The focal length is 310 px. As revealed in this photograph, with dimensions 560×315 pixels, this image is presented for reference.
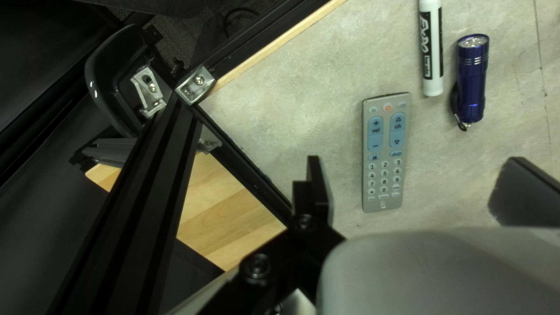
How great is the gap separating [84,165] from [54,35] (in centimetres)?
64.9

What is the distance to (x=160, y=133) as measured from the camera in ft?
0.756

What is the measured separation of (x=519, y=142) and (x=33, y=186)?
31.41 inches

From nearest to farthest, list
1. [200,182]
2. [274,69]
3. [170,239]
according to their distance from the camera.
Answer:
1. [170,239]
2. [274,69]
3. [200,182]

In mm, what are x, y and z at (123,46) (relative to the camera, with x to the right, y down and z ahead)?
(-165, -117, 329)

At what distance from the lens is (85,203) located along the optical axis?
61.6cm

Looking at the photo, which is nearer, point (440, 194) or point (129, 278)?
point (129, 278)

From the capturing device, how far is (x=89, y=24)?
92.3 centimetres

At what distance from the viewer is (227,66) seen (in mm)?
289

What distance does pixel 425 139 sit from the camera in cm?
36.1

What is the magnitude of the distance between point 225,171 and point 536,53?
1.124ft

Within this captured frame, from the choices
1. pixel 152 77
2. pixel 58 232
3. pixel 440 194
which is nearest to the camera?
pixel 152 77

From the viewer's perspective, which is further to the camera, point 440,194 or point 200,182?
point 440,194

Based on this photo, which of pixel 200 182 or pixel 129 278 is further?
pixel 200 182

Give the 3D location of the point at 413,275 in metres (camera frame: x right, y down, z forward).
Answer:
(0.030, 0.026, 0.070)

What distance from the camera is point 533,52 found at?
1.010 feet

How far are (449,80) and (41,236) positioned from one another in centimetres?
65.5

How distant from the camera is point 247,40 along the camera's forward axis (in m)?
0.279

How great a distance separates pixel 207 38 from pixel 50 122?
1.624 ft

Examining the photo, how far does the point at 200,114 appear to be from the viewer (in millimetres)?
301

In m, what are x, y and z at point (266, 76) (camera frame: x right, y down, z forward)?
(-0.013, -0.077, 0.295)

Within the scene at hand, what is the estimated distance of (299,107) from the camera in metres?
0.319
